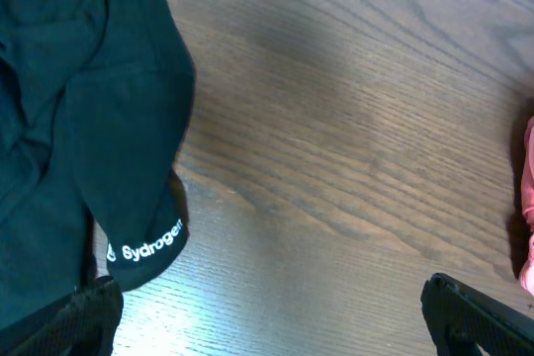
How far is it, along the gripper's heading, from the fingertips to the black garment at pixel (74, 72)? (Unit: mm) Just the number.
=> 181
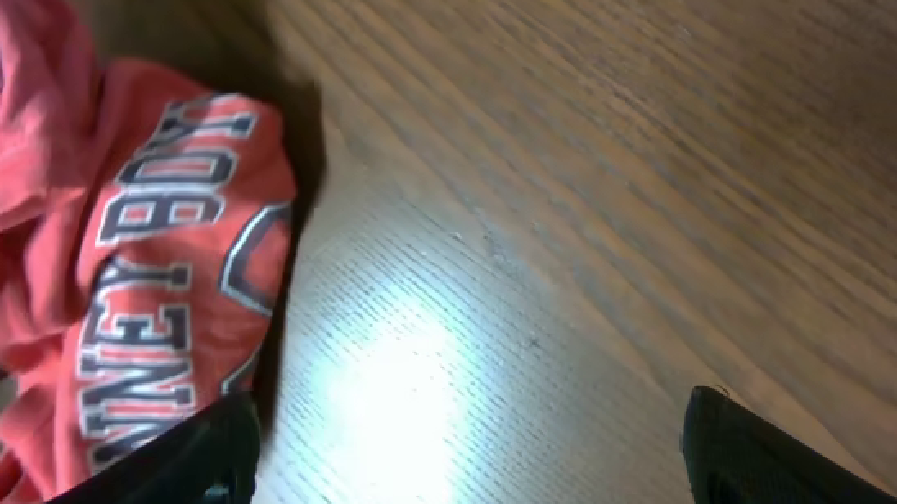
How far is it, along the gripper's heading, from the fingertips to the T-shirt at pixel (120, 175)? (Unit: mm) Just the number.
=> 148
